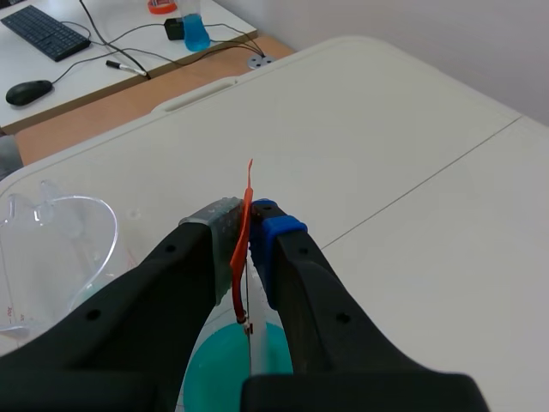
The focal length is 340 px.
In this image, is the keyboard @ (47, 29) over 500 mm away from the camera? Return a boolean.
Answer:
True
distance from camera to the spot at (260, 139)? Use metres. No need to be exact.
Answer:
0.37 m.
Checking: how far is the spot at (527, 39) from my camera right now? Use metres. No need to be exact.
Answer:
0.45 m.
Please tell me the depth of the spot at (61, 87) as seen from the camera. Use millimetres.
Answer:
820 mm.
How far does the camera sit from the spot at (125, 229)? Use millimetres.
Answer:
310 mm.
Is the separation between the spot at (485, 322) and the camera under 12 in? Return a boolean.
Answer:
True
